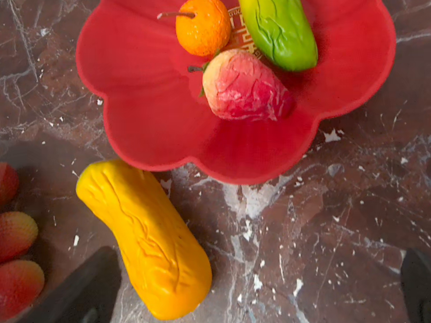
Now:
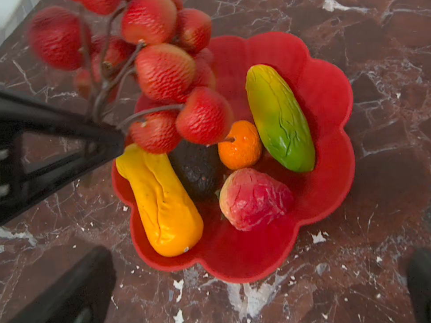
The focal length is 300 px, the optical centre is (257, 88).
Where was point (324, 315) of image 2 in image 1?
[335, 218]
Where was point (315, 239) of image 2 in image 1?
[327, 138]
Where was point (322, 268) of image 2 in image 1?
[335, 169]
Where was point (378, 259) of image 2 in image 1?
[403, 161]
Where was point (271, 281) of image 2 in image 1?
[274, 181]
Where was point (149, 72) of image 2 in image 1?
moved
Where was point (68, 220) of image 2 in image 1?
[33, 114]
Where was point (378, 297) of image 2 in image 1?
[401, 200]
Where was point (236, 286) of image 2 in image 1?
[233, 187]
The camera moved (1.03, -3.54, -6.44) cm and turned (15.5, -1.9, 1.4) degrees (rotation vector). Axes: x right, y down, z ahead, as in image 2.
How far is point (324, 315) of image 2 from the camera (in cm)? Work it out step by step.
Match in image 1: (335, 218)
Lens distortion: small, but non-square pixels can throw off triangulation
Estimated depth ≈ 24.4 cm
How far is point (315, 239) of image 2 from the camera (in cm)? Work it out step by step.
Match in image 1: (327, 138)
Lens distortion: small, but non-square pixels can throw off triangulation
Estimated depth ≈ 27.6 cm
